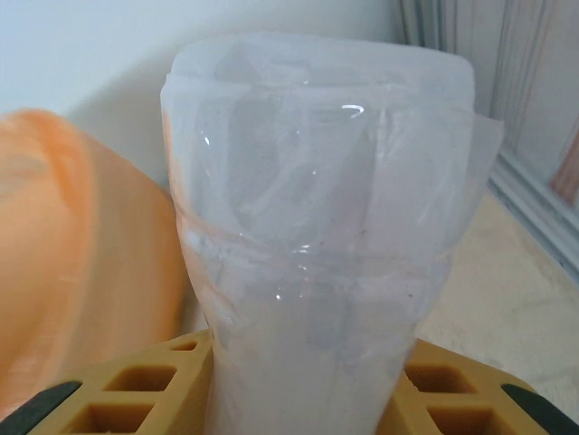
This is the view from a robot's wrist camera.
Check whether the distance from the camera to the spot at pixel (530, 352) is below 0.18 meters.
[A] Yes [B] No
[B] No
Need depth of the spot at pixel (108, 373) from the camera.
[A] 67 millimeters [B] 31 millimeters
[A] 67 millimeters
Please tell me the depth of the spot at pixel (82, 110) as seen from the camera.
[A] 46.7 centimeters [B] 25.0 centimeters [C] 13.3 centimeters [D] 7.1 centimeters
[A] 46.7 centimeters
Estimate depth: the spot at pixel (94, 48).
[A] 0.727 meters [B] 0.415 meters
[B] 0.415 meters
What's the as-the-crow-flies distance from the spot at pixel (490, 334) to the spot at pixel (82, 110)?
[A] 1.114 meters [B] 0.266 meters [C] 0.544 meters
[C] 0.544 meters
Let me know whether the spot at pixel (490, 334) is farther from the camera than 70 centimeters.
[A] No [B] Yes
[A] No
